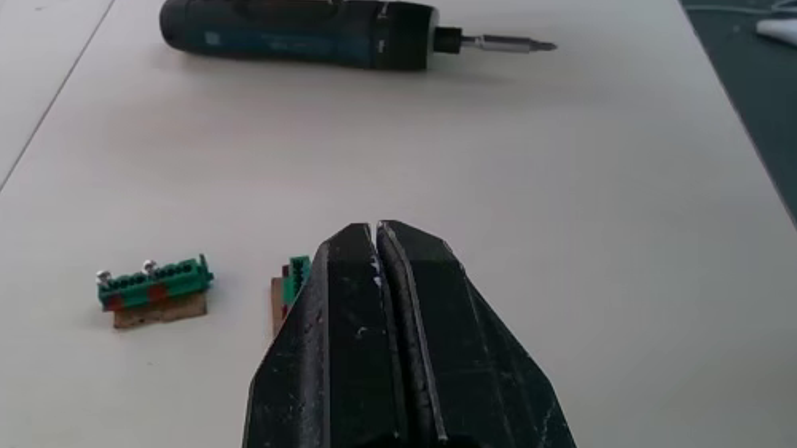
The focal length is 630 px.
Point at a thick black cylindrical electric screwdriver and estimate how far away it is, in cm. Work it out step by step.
Location: (353, 32)
Edges: (159, 20), (555, 46)
Apparent size = √((555 - 159)² + (46 - 20)²) = 397 px
True size ≈ 21.4 cm
Distance = focal length × true size / apparent size = 630 × 21.4 / 397 = 34.0 cm
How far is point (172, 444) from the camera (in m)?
0.201
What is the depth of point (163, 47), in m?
0.378
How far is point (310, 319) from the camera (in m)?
0.069
